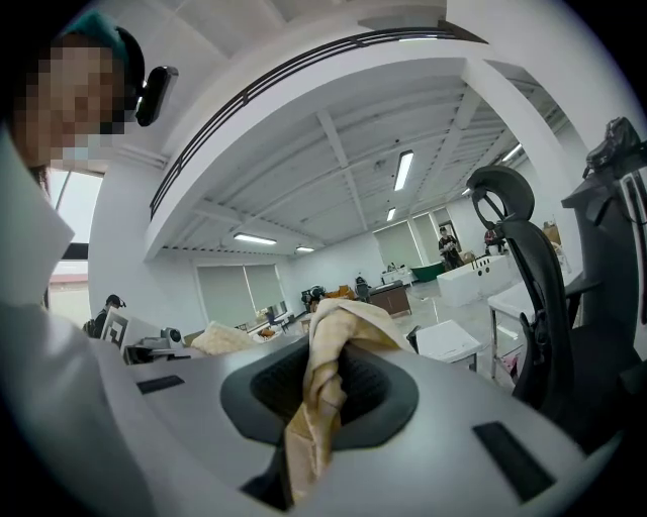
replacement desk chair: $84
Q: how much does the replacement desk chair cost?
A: the replacement desk chair costs $84.
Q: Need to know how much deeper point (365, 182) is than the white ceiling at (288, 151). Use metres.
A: Approx. 1.21m.
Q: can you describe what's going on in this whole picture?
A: it's a fisheye view of a big white office or workshop with a curved upper level and strip lights on the ceiling. a cream cloth is draped over a dark piece in the foreground, with a black office chair on the right. someone with a blurred face leans in at the upper left, and there are people and desks further back.
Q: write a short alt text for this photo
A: a fisheye view of a bright white workspace with a cream cloth draped in front and a black office chair to the side.
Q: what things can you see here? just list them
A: cream cloth, black office chair, desks, ceiling lights, railing, windows, people
